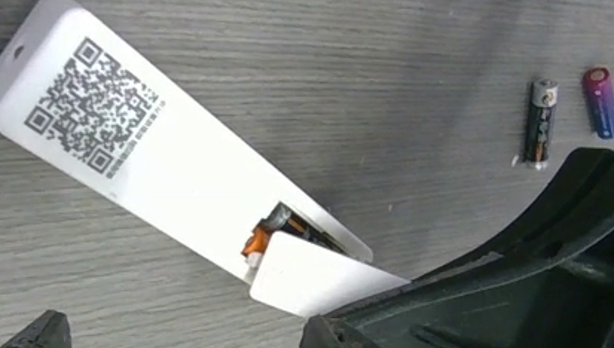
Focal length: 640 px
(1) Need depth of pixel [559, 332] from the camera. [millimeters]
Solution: 206
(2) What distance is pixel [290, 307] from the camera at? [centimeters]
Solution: 21.1
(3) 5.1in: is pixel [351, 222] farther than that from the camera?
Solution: Yes.
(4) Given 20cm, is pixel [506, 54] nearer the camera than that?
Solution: No.
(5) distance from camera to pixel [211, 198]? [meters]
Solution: 0.188
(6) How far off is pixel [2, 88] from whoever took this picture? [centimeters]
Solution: 14.3
